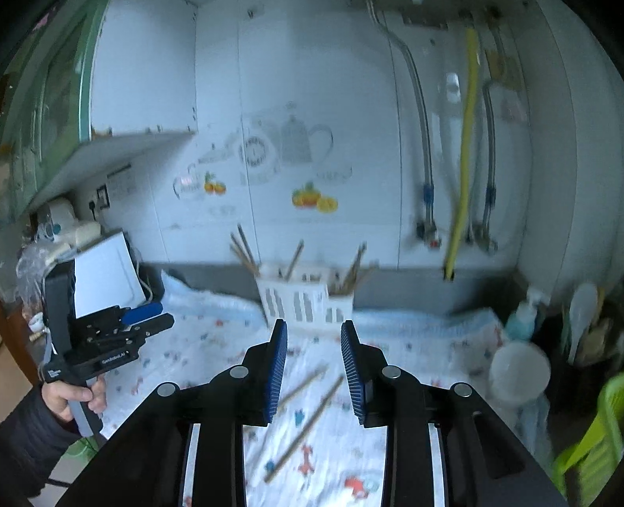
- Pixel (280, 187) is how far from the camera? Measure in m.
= 0.513
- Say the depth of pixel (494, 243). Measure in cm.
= 37.5
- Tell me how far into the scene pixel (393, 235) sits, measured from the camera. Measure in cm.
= 50.4
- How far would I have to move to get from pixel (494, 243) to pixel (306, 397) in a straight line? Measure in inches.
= 17.7
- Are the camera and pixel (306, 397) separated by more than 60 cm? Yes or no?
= No
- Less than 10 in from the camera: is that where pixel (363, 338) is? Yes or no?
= No
